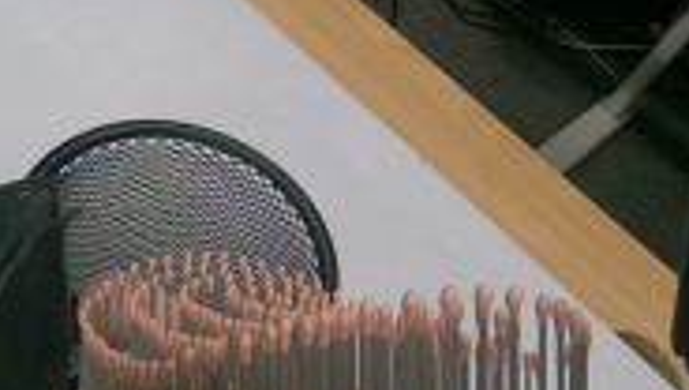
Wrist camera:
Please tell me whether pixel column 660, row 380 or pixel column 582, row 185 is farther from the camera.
I'd go with pixel column 582, row 185.

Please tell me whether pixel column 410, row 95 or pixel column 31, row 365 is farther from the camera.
I'd go with pixel column 410, row 95.

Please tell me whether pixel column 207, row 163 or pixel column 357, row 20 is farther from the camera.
I'd go with pixel column 357, row 20.

